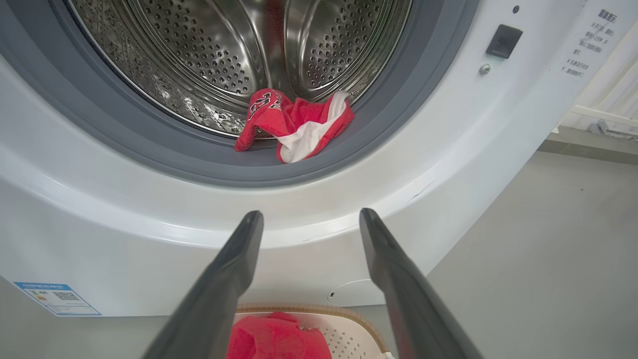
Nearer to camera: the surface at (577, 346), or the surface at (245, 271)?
The surface at (245, 271).
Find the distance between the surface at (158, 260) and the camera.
28.4 cm.
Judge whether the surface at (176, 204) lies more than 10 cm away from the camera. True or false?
True.
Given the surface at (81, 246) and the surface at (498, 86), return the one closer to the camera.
The surface at (498, 86).
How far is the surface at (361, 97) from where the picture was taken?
25.9 cm.
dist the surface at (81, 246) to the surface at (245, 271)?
29.4 cm.
